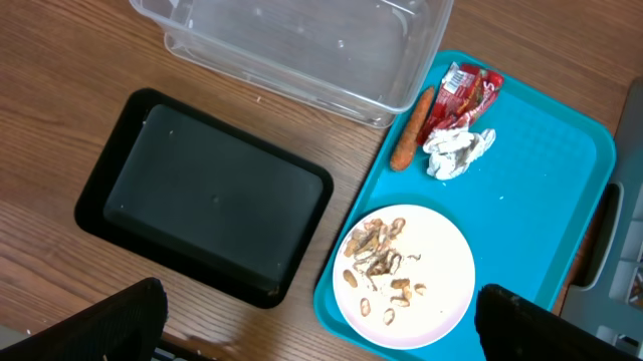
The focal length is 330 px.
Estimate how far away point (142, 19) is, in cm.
42.5
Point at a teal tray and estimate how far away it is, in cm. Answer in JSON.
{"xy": [518, 204], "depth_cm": 45.2}
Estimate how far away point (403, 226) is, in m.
0.431
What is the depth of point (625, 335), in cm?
37.6
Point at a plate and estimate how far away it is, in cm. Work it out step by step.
Location: (432, 240)
Endpoints: (333, 276), (474, 276)
Apparent span = 474 - 333 = 141 px
Actual span ≈ 18.5 cm
Distance from the camera = focal length · actual span / apparent span = 330 · 18.5 / 141 = 43.3 cm
